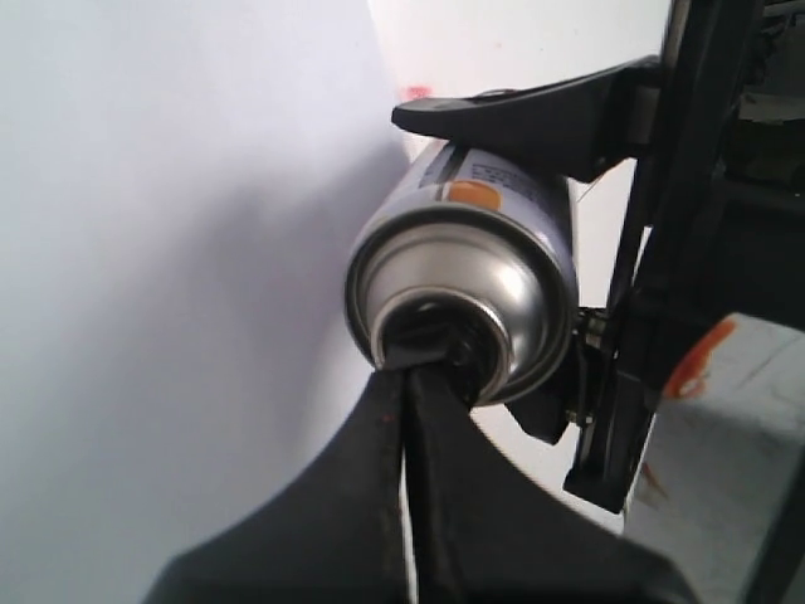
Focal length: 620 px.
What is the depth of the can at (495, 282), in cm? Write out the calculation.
Physical span ≈ 5.5 cm
Opposite edges: (359, 237), (576, 309)
Apparent span = sqrt((576 - 359)^2 + (309 - 237)^2) = 229 px
Distance = focal length * physical span / apparent span = 620 * 5.5 / 229 = 14.9 cm
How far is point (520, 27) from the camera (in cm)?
36.0
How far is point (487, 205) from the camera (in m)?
0.143
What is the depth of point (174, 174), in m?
0.200
